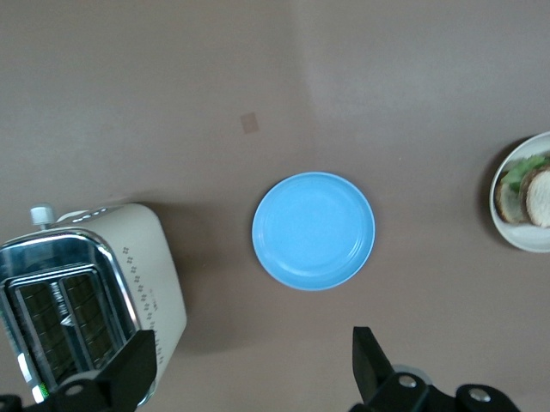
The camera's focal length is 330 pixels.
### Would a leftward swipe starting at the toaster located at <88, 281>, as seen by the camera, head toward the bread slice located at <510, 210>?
no

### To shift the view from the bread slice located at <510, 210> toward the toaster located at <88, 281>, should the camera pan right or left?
left

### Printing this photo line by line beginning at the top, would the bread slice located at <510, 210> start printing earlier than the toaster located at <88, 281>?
yes

